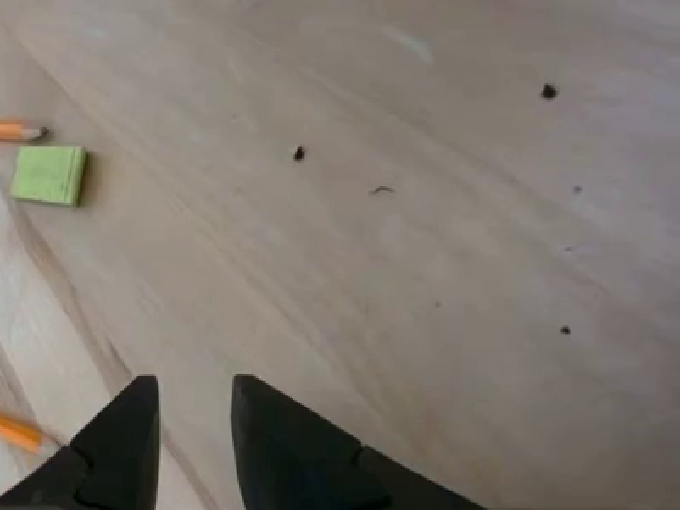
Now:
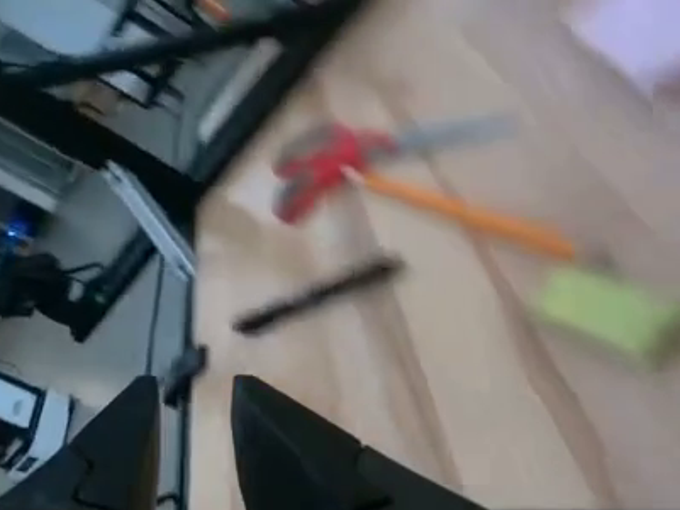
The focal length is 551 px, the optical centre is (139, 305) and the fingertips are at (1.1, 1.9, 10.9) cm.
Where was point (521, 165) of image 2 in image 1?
out of view
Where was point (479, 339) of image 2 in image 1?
[0, 241]
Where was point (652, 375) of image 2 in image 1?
[87, 218]
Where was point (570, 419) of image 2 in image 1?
[60, 283]
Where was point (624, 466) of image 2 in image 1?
[93, 307]
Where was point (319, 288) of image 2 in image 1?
out of view
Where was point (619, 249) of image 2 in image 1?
[51, 119]
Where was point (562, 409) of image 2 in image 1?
[56, 276]
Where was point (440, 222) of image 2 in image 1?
out of view
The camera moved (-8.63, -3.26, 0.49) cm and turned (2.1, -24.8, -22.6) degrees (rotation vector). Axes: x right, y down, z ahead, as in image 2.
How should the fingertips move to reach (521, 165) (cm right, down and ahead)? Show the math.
In image 1: out of view, so can't triangulate
Estimated depth ≈ 24.4 cm
Right of the camera ≈ 17.1 cm
Down from the camera ≈ -6.3 cm
From the fingertips = (right, down, depth) - fingertips = (17.1, -6.3, 24.4) - (1.1, 1.9, 10.9) = (16.0, -8.2, 13.5) cm
Between the fingers? no
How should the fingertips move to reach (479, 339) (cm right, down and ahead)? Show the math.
In image 1: (0, 241)
Lens distortion: small
With the camera's turn undone = (0, 241) rotated by (-2.1, 24.8, 22.6) degrees = (268, 260)
Shift in x = 268 - 479 = -211 px
Pixels from centre = 268 - 139 = 129 px
Depth = (focal length * move right - pixels from centre * move ahead) / shift = (551 * (-8.63) - 129 * 0.49) / (-211) = (-4755.13 - 63.21) / (-211) = -4818.34 / (-211) = 22.8 cm
Right of the camera = (x - centre x) * depth / focal length = (479 - 139) * 22.8 / 551 = 14.1 cm
Down from the camera = (y - centre y) * depth / focal length = (339 - 305) * 22.8 / 551 = 1.4 cm
From the fingertips = (right, down, depth) - fingertips = (14.1, 1.4, 22.8) - (1.1, 1.9, 10.9) = (13.0, -0.5, 11.9) cm
Between the fingers? no
